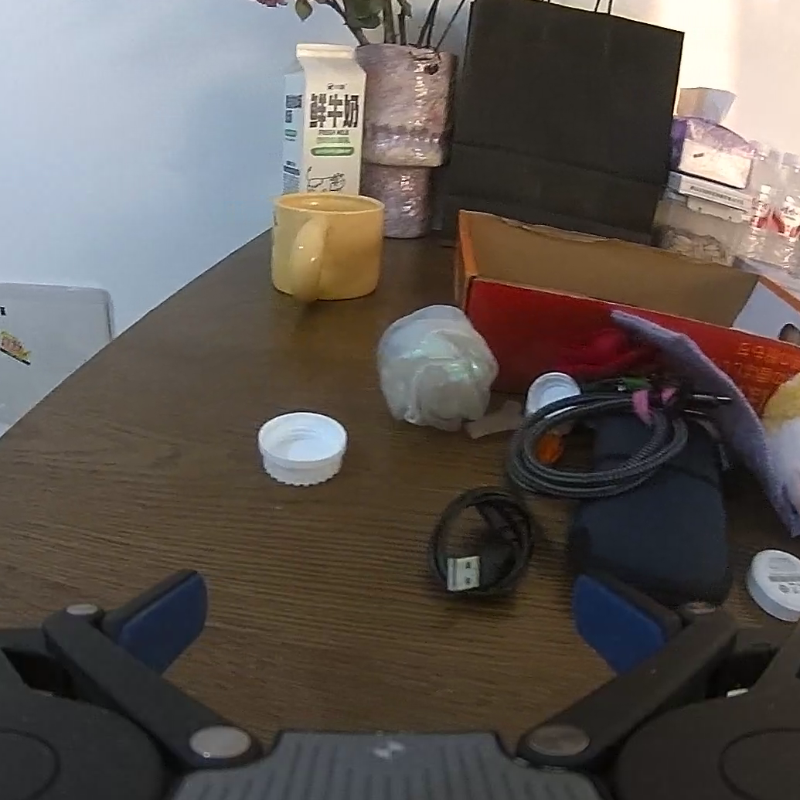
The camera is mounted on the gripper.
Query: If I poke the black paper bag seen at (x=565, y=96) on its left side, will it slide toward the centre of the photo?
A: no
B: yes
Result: A
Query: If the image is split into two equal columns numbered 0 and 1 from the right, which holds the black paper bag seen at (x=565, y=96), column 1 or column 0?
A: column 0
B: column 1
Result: A
